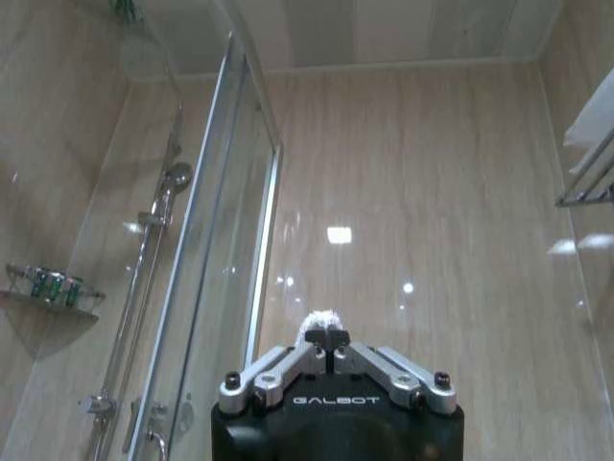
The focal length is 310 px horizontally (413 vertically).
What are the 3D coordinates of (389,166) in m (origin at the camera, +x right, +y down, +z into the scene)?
(0.331, -0.215, 1.273)

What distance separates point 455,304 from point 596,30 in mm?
810

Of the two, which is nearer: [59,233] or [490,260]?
[490,260]

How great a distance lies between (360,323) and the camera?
1.090 metres

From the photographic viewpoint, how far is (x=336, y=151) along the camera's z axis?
1.335m

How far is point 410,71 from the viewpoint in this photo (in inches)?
56.03

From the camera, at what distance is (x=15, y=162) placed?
44.74 inches

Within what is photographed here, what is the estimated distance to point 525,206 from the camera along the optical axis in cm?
113.7

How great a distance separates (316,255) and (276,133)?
0.430 metres

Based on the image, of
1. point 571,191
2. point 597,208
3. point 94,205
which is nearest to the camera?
point 571,191

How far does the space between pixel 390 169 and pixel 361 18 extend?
0.494 metres

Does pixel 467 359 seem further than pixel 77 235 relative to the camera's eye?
No

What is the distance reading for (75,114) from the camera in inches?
53.55

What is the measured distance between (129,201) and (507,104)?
66.03 inches

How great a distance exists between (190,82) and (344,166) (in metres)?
0.887

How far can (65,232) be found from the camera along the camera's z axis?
1.324 metres

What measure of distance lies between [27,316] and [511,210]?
1.847 m

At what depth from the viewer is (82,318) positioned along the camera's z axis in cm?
124.5

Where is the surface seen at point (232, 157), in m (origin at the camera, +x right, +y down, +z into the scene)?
(-0.233, -0.181, 0.951)

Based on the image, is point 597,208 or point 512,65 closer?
point 597,208

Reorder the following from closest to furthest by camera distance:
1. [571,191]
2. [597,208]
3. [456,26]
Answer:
[571,191] < [597,208] < [456,26]

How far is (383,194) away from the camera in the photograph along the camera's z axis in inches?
48.65

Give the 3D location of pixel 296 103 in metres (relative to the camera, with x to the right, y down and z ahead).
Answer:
(-0.056, -0.470, 1.459)
